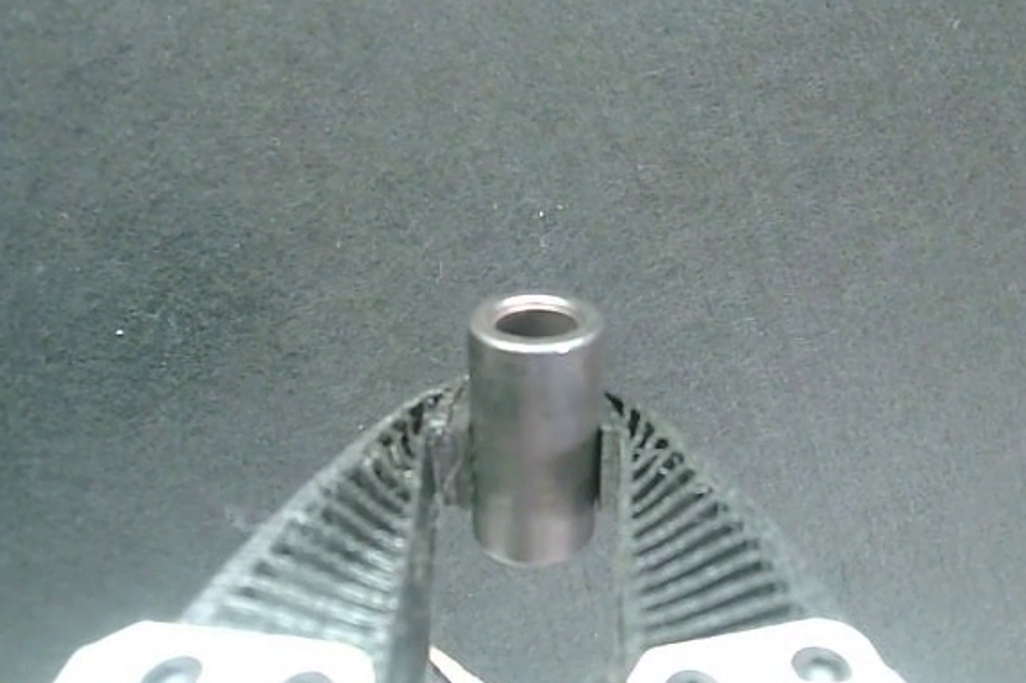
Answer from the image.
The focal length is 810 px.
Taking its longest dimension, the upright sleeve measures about 4.1 cm.
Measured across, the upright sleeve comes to 1.9 cm.
